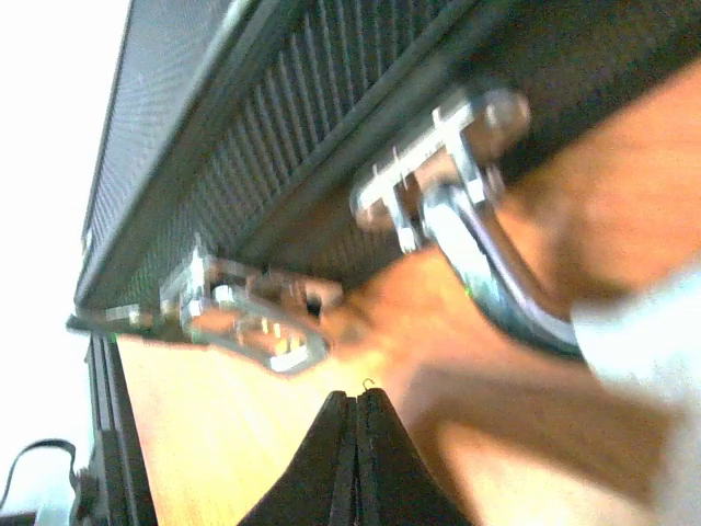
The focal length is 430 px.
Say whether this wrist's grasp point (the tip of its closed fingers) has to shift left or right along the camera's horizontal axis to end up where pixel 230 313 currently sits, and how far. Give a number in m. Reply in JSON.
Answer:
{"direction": "left", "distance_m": 0.027}

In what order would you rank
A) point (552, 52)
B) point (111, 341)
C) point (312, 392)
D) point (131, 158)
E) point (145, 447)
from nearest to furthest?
point (552, 52) < point (131, 158) < point (312, 392) < point (145, 447) < point (111, 341)

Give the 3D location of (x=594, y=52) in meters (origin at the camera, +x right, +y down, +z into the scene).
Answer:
(0.037, -0.032, 0.064)

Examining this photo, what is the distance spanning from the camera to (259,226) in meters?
0.087

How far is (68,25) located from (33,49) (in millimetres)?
37

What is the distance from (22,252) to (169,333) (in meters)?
0.411

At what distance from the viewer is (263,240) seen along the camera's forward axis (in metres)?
0.091

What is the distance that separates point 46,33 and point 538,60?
1.540ft

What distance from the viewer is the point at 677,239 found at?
63 millimetres

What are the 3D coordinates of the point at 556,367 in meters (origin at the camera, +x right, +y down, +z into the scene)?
(0.035, 0.018, 0.073)

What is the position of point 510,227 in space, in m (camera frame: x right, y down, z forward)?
(0.032, -0.007, 0.086)

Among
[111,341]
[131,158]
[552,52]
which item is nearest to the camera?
[552,52]

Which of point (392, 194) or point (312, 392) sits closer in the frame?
point (392, 194)

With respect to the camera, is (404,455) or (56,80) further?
(56,80)

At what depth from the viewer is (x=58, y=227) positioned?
432 mm

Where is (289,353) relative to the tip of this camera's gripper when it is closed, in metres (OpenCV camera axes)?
(-0.017, -0.011, 0.013)

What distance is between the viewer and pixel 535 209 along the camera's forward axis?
0.082 m

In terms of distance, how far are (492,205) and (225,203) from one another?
0.157 ft

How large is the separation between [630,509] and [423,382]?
0.140 ft

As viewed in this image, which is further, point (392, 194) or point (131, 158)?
point (131, 158)

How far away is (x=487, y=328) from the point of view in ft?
0.281

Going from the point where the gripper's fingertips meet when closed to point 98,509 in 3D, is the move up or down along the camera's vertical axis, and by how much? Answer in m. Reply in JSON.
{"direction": "down", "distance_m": 0.113}

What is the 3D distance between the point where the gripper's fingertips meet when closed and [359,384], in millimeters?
17

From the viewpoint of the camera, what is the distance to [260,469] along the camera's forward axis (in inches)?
5.52

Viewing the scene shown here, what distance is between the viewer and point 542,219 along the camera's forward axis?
0.265ft

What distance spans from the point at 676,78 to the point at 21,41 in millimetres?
486

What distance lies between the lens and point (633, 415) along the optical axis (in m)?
0.063
